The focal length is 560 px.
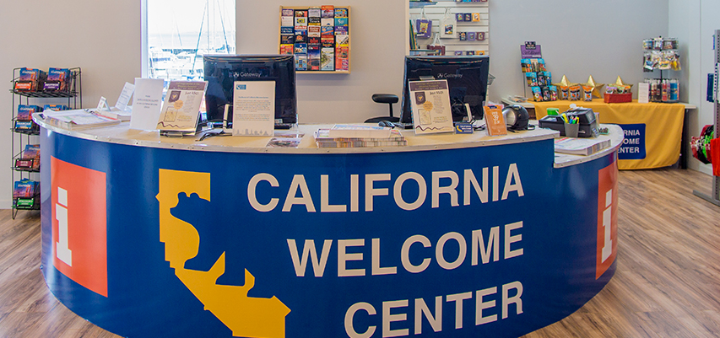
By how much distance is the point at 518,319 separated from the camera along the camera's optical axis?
103 inches

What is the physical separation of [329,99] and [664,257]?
285 cm

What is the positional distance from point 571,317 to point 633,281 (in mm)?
724

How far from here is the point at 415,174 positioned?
7.64 feet

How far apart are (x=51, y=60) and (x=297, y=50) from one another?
2.17m

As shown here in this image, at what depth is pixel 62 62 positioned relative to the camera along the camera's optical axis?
488 cm

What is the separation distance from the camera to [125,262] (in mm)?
2587

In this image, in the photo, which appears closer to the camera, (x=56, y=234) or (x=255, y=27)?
(x=56, y=234)

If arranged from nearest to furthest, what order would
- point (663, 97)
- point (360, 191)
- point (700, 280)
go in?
1. point (360, 191)
2. point (700, 280)
3. point (663, 97)

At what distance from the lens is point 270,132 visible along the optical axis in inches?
106

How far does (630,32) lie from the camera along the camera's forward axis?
710 centimetres

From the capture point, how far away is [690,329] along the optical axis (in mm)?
2712

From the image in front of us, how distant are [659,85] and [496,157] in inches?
215

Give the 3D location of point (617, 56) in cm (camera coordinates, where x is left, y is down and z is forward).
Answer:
(-334, -147, 712)

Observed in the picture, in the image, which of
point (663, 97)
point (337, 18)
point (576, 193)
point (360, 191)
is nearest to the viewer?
point (360, 191)

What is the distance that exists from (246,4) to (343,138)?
9.49ft

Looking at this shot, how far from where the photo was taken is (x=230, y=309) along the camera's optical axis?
240cm

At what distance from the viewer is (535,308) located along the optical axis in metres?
2.67

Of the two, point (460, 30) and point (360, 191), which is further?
point (460, 30)

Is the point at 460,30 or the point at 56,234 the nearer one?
the point at 56,234

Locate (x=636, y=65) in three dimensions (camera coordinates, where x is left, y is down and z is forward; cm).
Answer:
(-361, -135, 716)

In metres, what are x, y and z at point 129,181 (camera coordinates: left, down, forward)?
(1.04, 0.06, 2.54)

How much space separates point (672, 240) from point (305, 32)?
3286mm
